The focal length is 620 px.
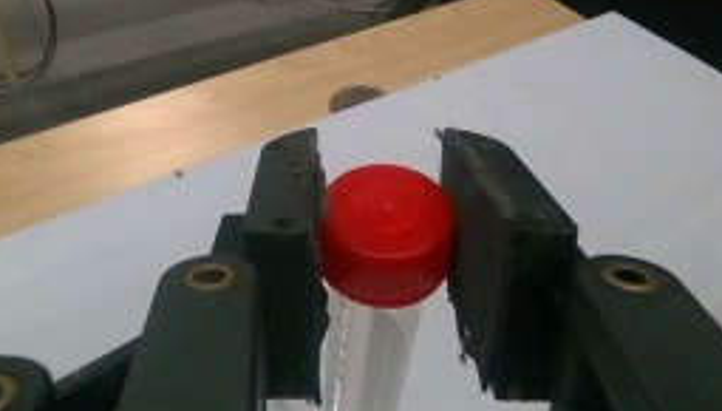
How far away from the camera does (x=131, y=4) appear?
1759 mm

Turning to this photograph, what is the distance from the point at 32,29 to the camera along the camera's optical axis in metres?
1.58

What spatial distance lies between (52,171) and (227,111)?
125mm

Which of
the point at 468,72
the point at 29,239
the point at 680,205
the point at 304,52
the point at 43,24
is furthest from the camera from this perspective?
the point at 43,24

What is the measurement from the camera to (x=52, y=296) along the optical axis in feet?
0.98

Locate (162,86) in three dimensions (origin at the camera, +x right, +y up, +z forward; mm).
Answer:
(-501, 300, 1507)

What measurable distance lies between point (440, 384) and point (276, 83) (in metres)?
0.27

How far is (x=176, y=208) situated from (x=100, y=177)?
0.248 feet

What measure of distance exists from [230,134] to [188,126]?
3.1 centimetres

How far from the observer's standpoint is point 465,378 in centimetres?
29.4

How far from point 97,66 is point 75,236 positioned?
137.9 centimetres

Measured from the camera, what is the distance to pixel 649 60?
488 millimetres

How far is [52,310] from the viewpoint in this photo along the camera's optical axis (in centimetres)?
29.5

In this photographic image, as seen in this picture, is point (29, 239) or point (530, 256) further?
point (29, 239)

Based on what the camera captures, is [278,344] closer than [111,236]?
Yes

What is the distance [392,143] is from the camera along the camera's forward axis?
0.40m

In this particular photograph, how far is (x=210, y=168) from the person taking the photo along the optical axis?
0.37 m

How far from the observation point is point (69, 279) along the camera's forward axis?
30.7cm

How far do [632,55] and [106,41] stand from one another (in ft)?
4.89

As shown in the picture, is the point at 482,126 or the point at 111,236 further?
the point at 482,126

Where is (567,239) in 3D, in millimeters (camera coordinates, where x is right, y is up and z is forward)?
(24, -4, 73)

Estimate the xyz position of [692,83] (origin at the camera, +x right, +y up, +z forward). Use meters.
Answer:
(0.246, 0.091, 0.471)

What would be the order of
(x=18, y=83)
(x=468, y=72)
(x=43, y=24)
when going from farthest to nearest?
(x=43, y=24)
(x=18, y=83)
(x=468, y=72)
